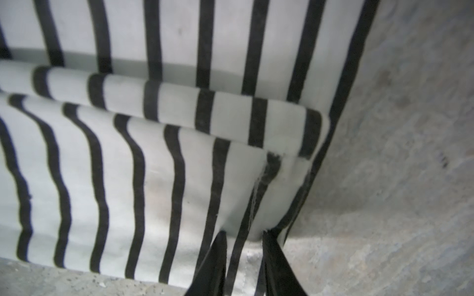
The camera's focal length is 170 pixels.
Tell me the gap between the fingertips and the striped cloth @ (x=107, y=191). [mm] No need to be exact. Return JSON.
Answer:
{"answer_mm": 76}
